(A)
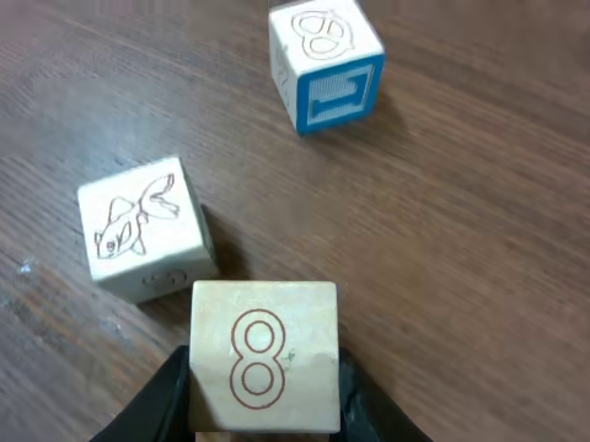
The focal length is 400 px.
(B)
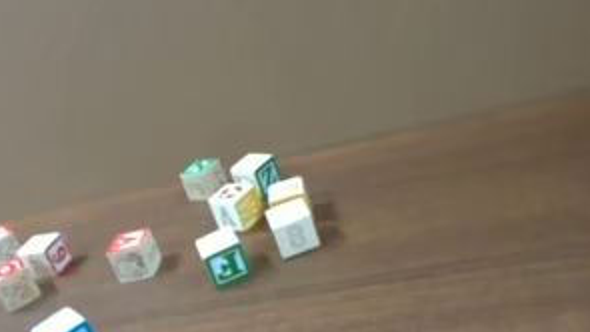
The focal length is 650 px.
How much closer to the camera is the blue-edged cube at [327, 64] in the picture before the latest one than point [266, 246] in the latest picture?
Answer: 38.0 centimetres
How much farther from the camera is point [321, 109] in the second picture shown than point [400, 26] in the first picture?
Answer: 45.0 centimetres
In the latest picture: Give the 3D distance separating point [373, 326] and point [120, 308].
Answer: 20.4 centimetres
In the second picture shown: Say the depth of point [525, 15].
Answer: 55.7 centimetres
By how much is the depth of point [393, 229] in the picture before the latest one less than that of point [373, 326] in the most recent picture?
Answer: 25.2 centimetres
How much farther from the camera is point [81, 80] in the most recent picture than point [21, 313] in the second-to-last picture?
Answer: 51.5 centimetres
